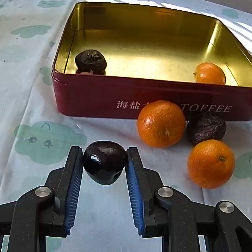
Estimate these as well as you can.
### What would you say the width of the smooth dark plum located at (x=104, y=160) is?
0.9 in

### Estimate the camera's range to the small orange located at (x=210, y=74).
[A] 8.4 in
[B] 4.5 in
[A] 8.4 in

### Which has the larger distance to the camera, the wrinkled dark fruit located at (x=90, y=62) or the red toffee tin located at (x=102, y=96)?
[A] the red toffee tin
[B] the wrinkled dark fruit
[B] the wrinkled dark fruit

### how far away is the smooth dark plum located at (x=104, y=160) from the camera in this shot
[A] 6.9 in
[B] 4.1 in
[B] 4.1 in

